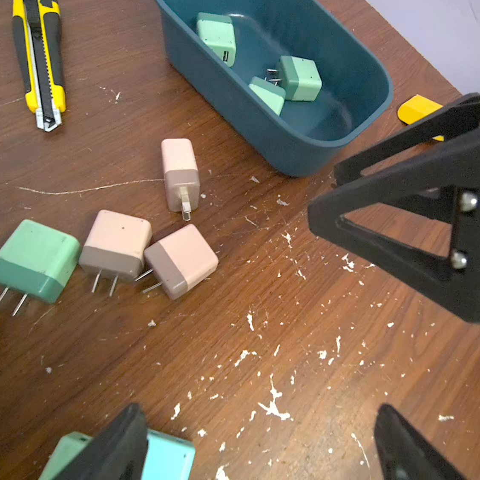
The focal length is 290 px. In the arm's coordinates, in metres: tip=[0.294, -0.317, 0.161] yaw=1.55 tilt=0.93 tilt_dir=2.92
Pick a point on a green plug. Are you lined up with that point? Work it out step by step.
Green plug: pixel (33, 259)
Where the gripper would land, going straight down: (209, 398)
Offset right in the image ≈ -0.132 m
Offset up in the image ≈ 0.082 m
Image right, in the arm's axes = (cos(yaw), sin(yaw)) = (cos(1.55), sin(1.55)) = (0.021, 1.000)
Image up, in the arm's axes = (-sin(yaw), cos(yaw)) = (-1.000, 0.021)
Move = offset right × image right + offset up × image up = -0.132 × (0.021, 1.000) + 0.082 × (-1.000, 0.021) = (-0.085, -0.130) m
Goal = tip + move = (0.294, -0.317) + (-0.085, -0.130) = (0.209, -0.447) m
Length of the move = √((-0.085)² + (-0.130)²) = 0.155 m
Lined up (within 0.02 m)? 0.155 ≥ 0.02, so no
